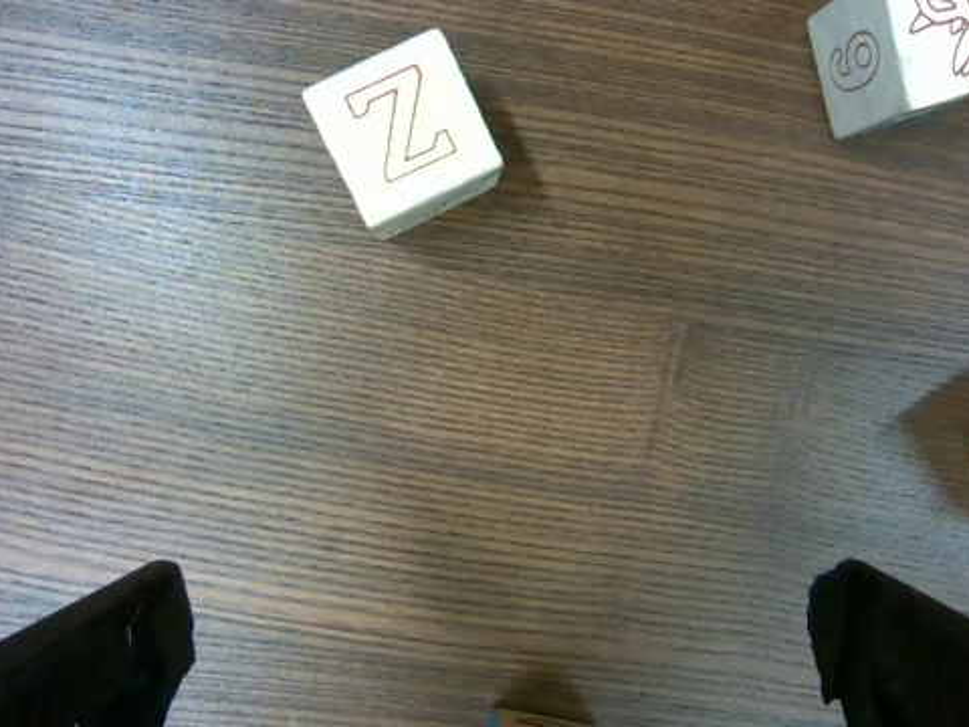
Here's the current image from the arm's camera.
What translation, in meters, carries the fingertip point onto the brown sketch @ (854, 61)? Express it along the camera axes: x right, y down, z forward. (0.079, -0.103, 0.053)
